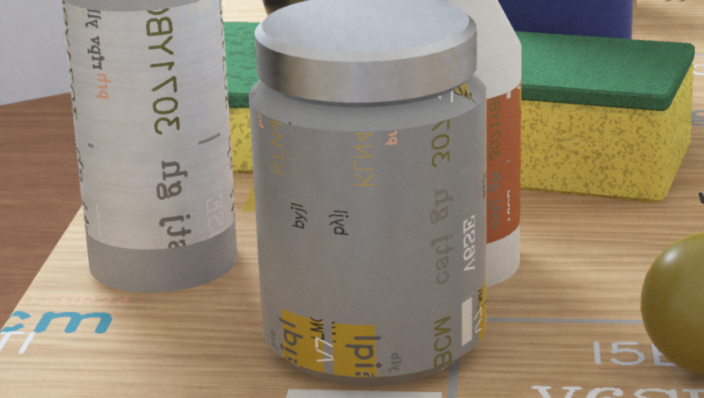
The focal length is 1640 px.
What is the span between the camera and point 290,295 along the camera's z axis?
0.451m

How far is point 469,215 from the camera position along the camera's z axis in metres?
0.448

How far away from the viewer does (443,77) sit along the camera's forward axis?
0.429 m

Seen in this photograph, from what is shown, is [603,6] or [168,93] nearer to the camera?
[168,93]

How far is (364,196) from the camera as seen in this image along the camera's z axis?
1.412 ft

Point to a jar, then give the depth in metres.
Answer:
[370,187], 0.429 metres

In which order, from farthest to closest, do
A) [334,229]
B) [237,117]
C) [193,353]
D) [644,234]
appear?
[237,117]
[644,234]
[193,353]
[334,229]

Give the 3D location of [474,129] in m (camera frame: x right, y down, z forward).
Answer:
(0.033, -0.019, 0.441)

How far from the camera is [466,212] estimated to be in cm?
44.6

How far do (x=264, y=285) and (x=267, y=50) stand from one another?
7.0cm

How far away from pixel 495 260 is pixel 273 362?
8.4 centimetres

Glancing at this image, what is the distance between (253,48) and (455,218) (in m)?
0.228

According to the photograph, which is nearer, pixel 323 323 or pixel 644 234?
pixel 323 323

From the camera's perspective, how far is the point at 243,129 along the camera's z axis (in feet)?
1.983

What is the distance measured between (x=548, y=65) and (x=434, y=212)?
0.558ft

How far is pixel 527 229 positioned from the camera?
0.557 m

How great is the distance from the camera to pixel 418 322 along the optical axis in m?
0.447

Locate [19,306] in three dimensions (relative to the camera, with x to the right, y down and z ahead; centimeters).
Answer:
(-10.4, 3.4, 51.3)
